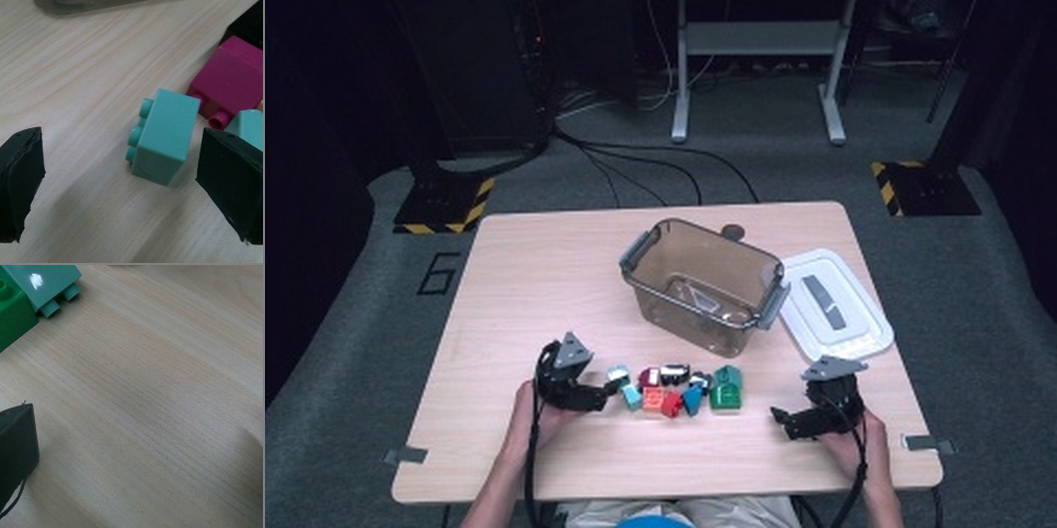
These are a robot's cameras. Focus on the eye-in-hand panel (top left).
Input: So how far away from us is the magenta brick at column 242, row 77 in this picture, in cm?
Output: It's roughly 11.5 cm from the lens.
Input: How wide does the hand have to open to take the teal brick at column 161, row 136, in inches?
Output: My estimate is 0.9 in.
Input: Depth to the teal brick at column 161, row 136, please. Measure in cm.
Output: I'd estimate 9.9 cm.
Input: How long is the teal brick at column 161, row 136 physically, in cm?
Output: It's 4.3 cm long.
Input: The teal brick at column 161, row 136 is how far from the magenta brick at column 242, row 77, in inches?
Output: Close to 2.2 in.
